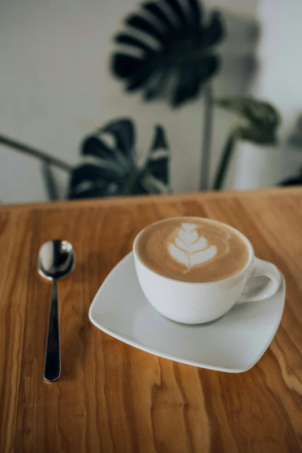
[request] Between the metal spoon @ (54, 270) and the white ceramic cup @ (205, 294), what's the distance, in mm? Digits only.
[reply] 154
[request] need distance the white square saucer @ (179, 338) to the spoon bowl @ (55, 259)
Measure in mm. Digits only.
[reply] 147
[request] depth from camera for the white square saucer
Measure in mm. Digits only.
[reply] 411
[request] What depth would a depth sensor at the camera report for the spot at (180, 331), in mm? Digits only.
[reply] 419
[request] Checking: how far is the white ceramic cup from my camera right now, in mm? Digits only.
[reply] 398
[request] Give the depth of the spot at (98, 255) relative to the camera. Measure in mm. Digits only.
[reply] 518
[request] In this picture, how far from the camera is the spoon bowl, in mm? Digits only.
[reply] 497
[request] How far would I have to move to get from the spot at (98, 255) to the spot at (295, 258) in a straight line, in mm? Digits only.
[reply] 183
